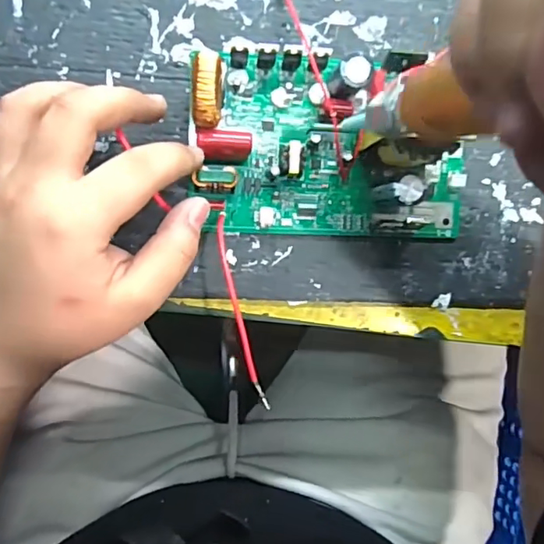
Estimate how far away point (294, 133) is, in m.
0.271
